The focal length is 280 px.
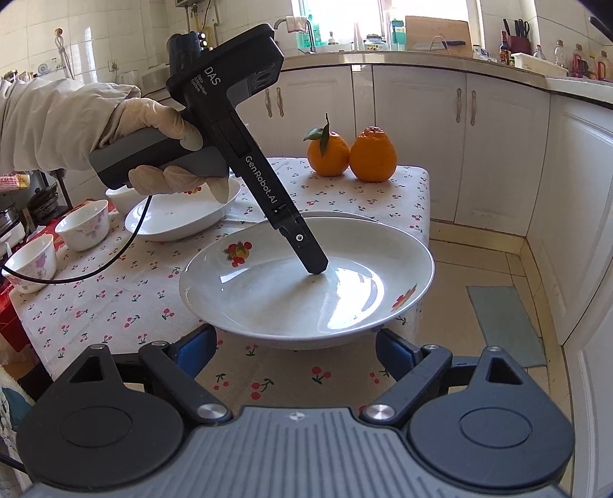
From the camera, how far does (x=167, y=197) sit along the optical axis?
44.5 centimetres

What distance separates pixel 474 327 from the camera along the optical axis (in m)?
0.82

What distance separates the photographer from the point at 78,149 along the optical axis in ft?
0.63

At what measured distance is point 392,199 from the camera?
1.305 ft

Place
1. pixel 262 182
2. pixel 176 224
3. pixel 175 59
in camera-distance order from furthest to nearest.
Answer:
1. pixel 175 59
2. pixel 176 224
3. pixel 262 182

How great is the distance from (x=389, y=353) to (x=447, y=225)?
4.176 ft

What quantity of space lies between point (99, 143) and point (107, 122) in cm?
2.1

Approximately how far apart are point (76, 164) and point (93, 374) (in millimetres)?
241

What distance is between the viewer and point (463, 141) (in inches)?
36.87

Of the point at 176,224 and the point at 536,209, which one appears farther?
the point at 536,209

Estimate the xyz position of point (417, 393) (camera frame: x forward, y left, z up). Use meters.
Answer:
(0.063, -0.031, -0.033)

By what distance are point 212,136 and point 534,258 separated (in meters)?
1.27

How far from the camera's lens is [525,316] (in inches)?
31.10

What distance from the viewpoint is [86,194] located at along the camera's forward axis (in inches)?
58.47

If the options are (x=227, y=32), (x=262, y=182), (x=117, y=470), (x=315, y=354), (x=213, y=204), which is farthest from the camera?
(x=227, y=32)

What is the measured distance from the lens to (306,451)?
0.148ft

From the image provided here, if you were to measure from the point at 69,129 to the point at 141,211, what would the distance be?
0.764 feet

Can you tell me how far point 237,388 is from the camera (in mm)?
180

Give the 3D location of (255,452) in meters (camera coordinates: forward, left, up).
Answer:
(0.044, 0.008, -0.035)

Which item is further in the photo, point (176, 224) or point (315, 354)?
point (176, 224)

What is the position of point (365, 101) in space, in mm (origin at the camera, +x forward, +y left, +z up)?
(1021, -284, 668)

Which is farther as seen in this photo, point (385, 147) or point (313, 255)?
point (385, 147)

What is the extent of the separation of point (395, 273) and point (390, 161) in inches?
11.70
